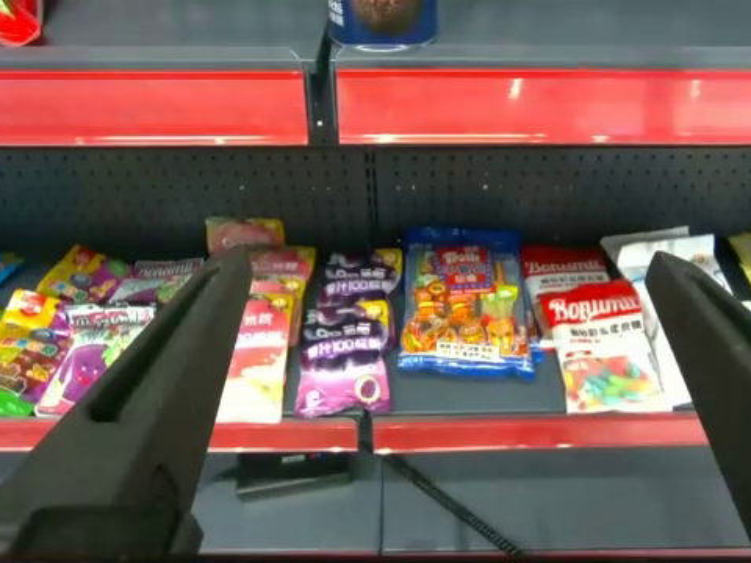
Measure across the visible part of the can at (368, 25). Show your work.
Actual span ≈ 6.2 cm
Edges: (329, 25), (437, 25)
Span in pixels = 437 - 329 = 108 px
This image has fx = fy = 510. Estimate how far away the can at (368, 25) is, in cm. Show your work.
Distance from the camera = focal length · actual span / span in pixels = 510 · 6.2 / 108 = 29.3 cm
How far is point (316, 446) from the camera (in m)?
0.569
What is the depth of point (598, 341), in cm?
62.0
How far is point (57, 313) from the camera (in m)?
0.663
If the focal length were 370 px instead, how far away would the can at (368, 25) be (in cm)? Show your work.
Distance from the camera = focal length · actual span / span in pixels = 370 · 6.2 / 108 = 21.2 cm
